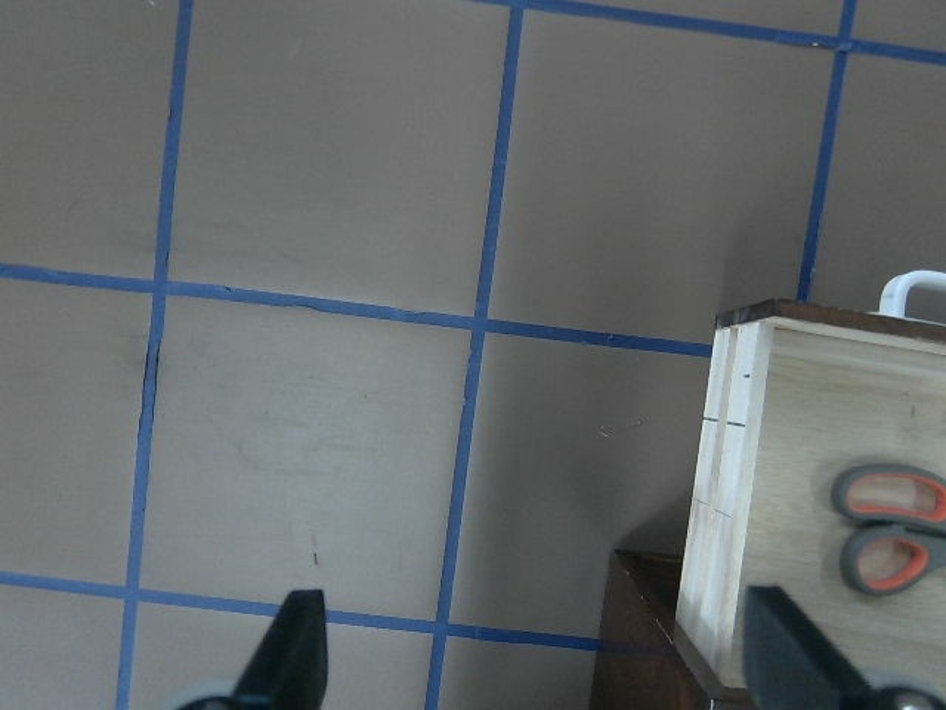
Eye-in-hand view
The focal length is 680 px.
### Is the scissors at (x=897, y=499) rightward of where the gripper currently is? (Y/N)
Y

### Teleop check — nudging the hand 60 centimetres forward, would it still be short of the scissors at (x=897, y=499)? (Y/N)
N

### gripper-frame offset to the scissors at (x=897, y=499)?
24.1 centimetres right, 5.4 centimetres down, 24.5 centimetres forward

